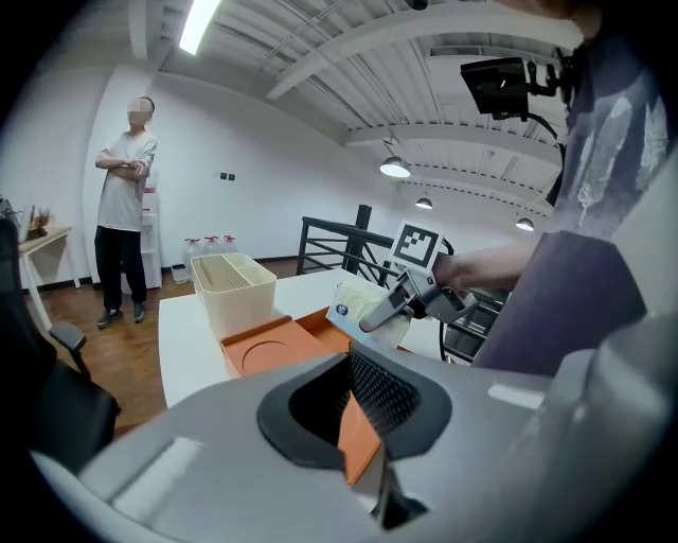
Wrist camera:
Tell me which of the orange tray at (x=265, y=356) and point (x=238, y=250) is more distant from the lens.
point (x=238, y=250)
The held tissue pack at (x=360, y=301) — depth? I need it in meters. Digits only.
0.25
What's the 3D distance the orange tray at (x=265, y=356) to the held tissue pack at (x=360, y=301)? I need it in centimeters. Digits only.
17
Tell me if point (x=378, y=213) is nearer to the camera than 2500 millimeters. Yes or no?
No
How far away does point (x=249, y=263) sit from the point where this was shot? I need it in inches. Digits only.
16
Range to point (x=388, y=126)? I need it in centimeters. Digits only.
189
